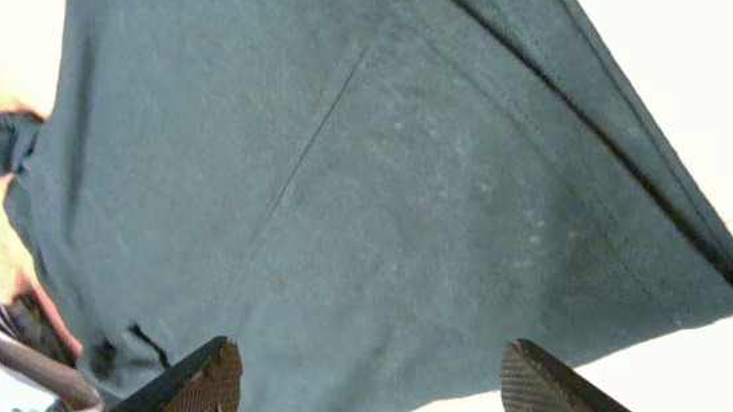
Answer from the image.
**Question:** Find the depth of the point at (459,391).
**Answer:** approx. 8.2 inches

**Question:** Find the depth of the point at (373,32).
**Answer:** approx. 6.9 inches

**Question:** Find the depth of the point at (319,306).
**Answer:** approx. 9.8 inches

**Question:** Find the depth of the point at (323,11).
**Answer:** approx. 7.3 inches

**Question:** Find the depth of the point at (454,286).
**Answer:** approx. 7.5 inches

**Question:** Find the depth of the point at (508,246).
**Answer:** approx. 6.7 inches

